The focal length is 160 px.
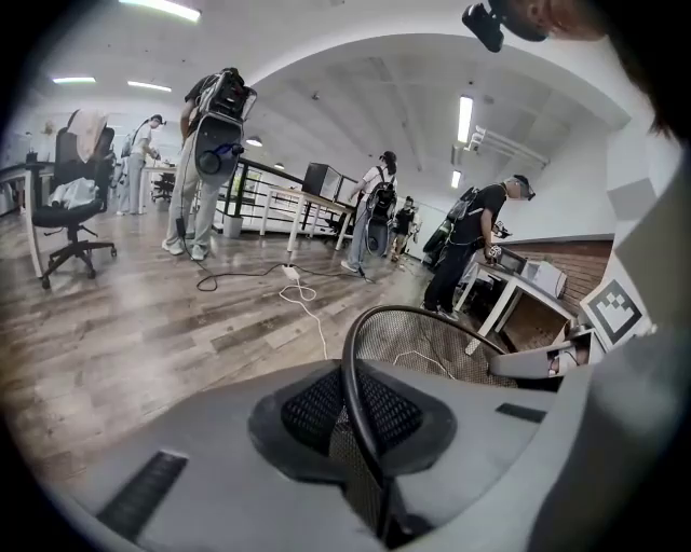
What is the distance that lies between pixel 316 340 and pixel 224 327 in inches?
18.93

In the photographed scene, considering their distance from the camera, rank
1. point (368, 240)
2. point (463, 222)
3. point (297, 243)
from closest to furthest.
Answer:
point (463, 222) → point (368, 240) → point (297, 243)

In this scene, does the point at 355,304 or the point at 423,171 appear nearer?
the point at 355,304

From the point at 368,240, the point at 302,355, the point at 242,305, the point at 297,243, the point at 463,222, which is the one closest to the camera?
the point at 302,355

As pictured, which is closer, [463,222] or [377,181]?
[463,222]

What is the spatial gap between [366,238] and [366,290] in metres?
0.689

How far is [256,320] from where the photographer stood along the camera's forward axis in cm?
79.8

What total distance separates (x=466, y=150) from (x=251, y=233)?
4254mm

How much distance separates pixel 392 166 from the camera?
1.680 m

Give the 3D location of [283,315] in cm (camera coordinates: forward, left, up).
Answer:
(91.8, 37.9, -22.9)

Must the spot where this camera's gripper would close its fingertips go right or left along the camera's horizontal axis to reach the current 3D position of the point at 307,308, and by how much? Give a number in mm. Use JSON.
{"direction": "left", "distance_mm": 275}

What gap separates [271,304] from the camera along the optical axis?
0.966m

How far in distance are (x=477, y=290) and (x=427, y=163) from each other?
4916 mm

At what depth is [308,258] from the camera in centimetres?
201.0

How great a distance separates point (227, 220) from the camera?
1688 mm

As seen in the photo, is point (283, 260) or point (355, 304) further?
point (283, 260)

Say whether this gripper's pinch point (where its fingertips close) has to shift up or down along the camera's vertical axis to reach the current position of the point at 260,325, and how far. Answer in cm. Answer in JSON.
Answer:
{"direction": "down", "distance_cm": 20.1}

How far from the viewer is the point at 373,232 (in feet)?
6.651

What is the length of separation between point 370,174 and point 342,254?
4.549 feet

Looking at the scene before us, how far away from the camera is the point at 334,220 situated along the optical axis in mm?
3330

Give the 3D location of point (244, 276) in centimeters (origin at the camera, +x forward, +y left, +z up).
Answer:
(113.6, 79.2, 0.4)

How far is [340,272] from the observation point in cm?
195.4

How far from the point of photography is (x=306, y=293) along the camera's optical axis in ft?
4.047

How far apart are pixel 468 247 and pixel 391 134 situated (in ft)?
15.383

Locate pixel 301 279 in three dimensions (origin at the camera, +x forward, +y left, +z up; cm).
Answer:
(141.3, 40.3, -2.4)

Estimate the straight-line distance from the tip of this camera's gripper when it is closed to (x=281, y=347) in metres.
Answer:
0.733

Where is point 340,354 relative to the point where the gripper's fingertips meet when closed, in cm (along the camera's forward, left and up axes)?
(68.7, 4.2, -34.8)
